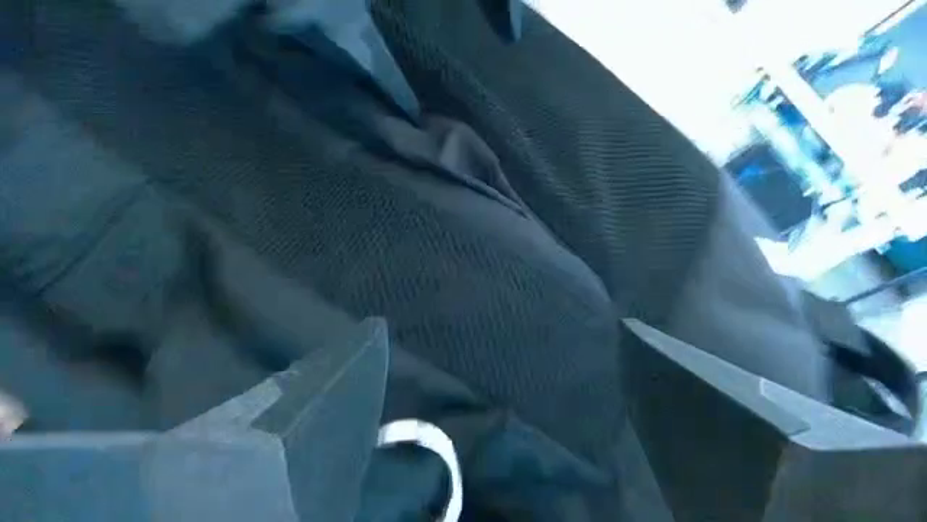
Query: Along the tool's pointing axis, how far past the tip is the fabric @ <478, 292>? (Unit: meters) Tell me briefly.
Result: Roughly 0.070 meters.
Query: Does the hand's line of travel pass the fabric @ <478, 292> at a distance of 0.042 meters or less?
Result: yes
